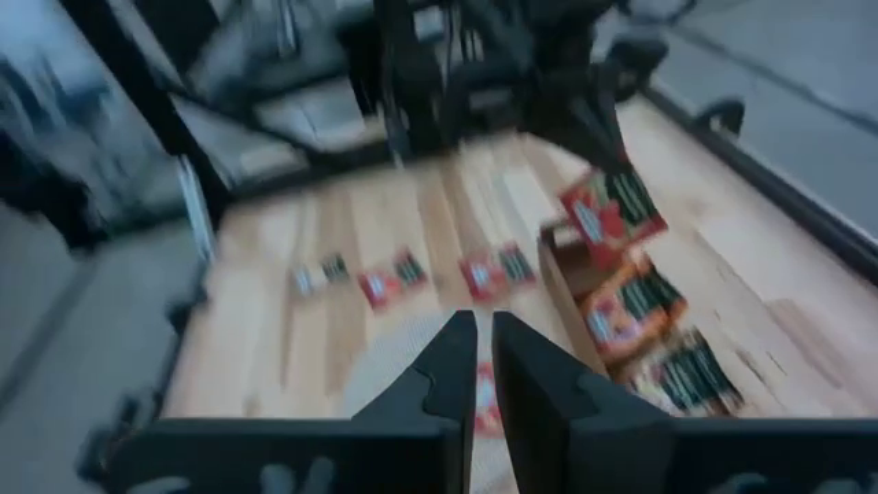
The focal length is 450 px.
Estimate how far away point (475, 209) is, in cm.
61.6
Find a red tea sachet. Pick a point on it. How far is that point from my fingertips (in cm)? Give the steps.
Where the fingertips would meet: pixel (483, 326), depth ≈ 10.9 cm
Red tea sachet: pixel (611, 210), depth ≈ 31.4 cm
Ahead = object depth - fingertip depth = 31.4 - 10.9 = 20.5 cm
Right of the fingertips ≈ 11.0 cm
Down from the fingertips ≈ -4.6 cm
Total distance = √(ahead² + right² + down²) = √(20.5² + 11.0² + (-4.6)²) = 23.7 cm
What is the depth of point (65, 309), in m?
1.843
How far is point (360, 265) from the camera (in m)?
0.584
